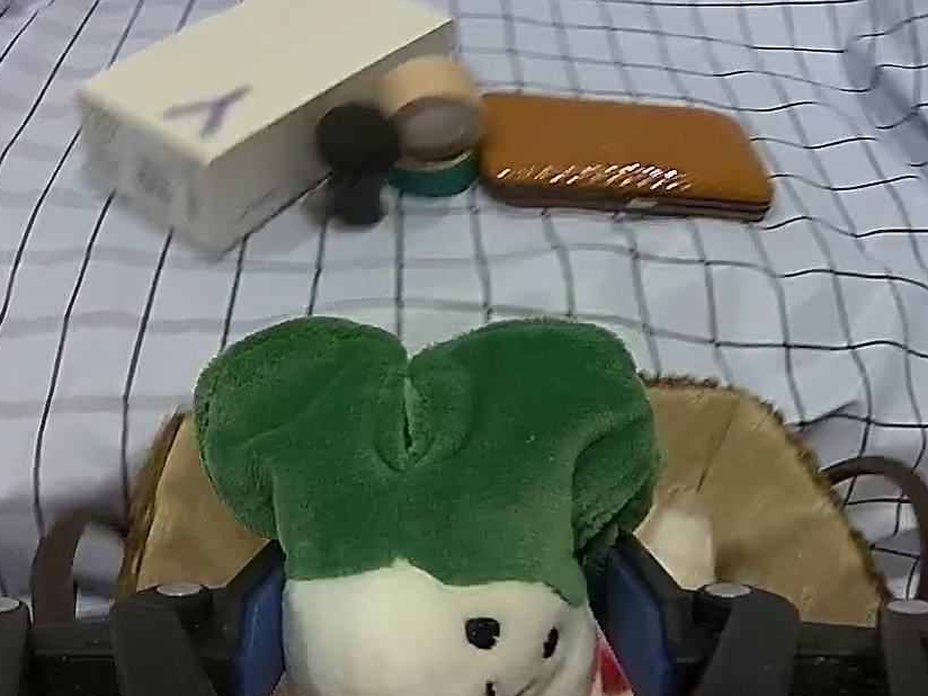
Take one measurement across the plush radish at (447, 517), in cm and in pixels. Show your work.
Real size: about 6.0 cm
Edges: (286, 576), (656, 441)
Size in the image = sqrt((656 - 286)^2 + (576 - 441)^2) = 394 px
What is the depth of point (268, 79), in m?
0.35
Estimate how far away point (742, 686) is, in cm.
7.7
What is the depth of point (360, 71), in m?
0.37
